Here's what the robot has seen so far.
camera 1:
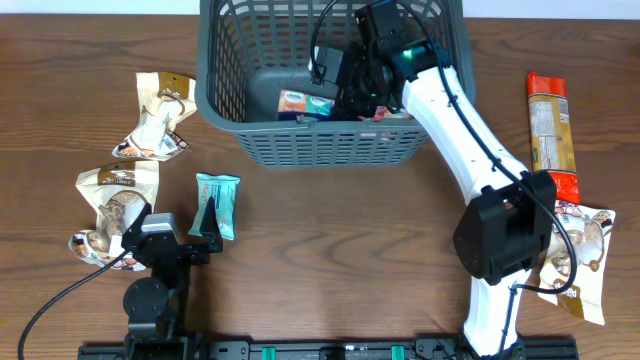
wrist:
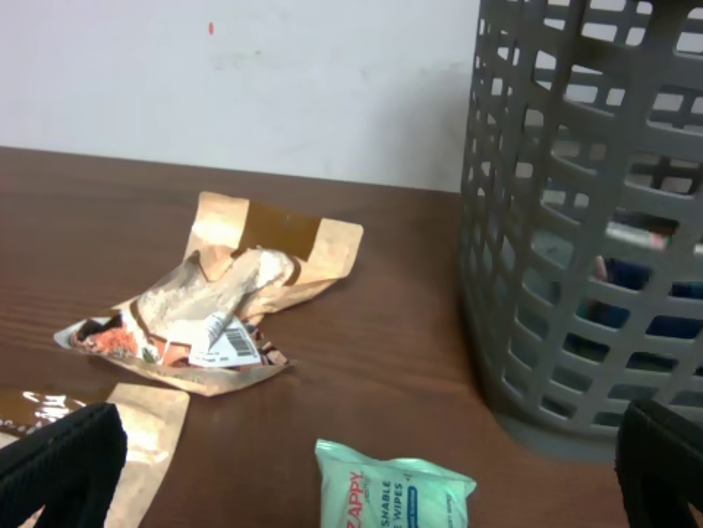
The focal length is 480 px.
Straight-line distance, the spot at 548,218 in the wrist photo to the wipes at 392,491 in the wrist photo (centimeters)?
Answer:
about 14.5 centimetres
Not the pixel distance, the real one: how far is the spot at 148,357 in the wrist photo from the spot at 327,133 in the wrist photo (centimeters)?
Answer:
about 37.9 centimetres
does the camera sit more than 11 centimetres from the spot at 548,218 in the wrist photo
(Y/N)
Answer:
Y
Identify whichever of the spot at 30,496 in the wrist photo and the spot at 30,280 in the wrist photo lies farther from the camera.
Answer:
the spot at 30,280 in the wrist photo
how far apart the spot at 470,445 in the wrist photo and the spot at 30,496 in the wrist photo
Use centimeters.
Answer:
about 26.1 centimetres
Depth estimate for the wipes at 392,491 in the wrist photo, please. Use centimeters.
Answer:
about 22.5 centimetres
